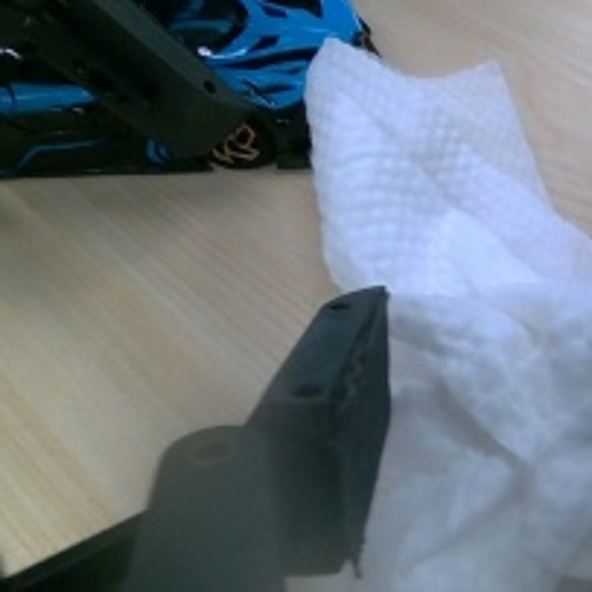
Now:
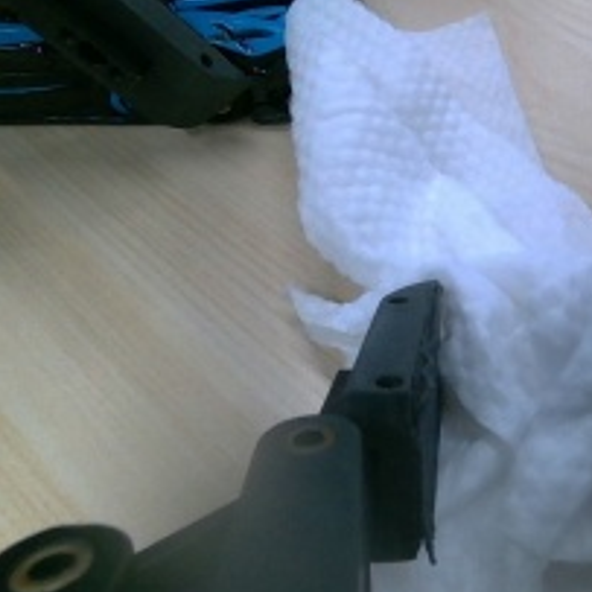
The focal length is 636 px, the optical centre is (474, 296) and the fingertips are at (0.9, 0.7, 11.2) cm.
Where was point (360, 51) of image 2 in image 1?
[375, 102]
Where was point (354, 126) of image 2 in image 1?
[368, 170]
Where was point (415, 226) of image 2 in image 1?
[431, 258]
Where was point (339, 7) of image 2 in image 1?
[355, 63]
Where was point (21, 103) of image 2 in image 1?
[68, 157]
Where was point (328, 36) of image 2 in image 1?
[343, 90]
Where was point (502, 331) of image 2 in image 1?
[518, 356]
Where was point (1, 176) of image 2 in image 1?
[54, 222]
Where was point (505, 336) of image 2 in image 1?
[521, 361]
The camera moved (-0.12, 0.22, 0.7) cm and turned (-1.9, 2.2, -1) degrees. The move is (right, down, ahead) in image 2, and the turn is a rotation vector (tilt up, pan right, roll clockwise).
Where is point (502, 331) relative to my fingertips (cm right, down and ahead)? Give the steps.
In image 1: (518, 356)
Lens distortion: small
Without the rotation = (518, 356) rotated by (1.9, -2.2, 1) degrees = (493, 335)
Shift in x = 493 - 502 = -9 px, too small to triangulate
Depth ~ 8.9 cm
Right of the camera = (x - centre x) * depth / focal length = (502 - 474) * 8.9 / 636 = 0.4 cm
Down from the camera = (y - centre y) * depth / focal length = (331 - 296) * 8.9 / 636 = 0.5 cm
From the fingertips = (right, down, depth) - fingertips = (0.4, 0.5, 8.9) - (0.9, 0.7, 11.2) = (-0.5, -0.2, -2.3) cm
Between the fingers? yes
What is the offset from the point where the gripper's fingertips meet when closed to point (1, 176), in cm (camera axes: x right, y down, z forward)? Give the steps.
In image 1: (54, 222)
Lens distortion: small
Without the rotation = (54, 222) rotated by (1.9, -2.2, 1) degrees = (17, 190)
Shift in x = 17 - 1 = 16 px
Pixels from centre = 17 - 474 = -457 px
Depth = (focal length * move right - pixels from centre * move ahead) / shift = (636 * (-0.12) - (-457) * 0.7) / 16 = (-76.32 - (-319.9)) / 16 = 243.58 / 16 = 15.2 cm
Right of the camera = (x - centre x) * depth / focal length = (1 - 474) * 15.2 / 636 = -11.3 cm
Down from the camera = (y - centre y) * depth / focal length = (176 - 296) * 15.2 / 636 = -2.9 cm
From the fingertips = (right, down, depth) - fingertips = (-11.3, -2.9, 15.2) - (0.9, 0.7, 11.2) = (-12.2, -3.6, 4.0) cm
Between the fingers? no
